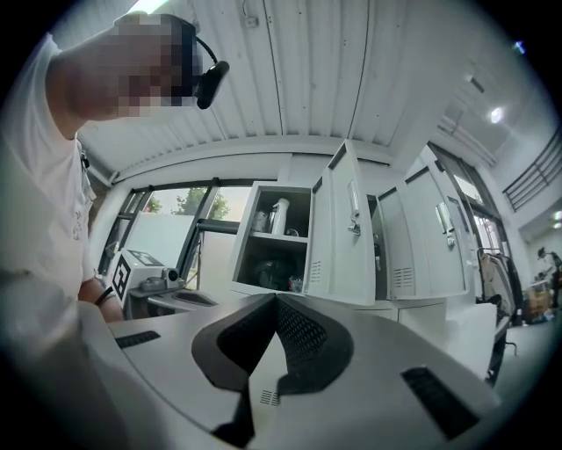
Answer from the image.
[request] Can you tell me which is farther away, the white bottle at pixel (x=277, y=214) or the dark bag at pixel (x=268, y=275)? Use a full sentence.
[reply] Of the white bottle at pixel (x=277, y=214) and the dark bag at pixel (x=268, y=275), the one farther from the camera is the white bottle.
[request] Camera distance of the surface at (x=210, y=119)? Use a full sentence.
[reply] The distance between the lens and the surface at (x=210, y=119) is 118.0 cm.
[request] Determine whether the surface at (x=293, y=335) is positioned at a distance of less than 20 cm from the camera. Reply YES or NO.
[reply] YES
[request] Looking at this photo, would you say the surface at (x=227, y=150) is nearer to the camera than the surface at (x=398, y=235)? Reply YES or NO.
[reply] NO
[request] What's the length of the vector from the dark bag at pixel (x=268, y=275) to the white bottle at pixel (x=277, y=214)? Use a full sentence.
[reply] The straight-line distance between the dark bag at pixel (x=268, y=275) and the white bottle at pixel (x=277, y=214) is 27.5 cm.
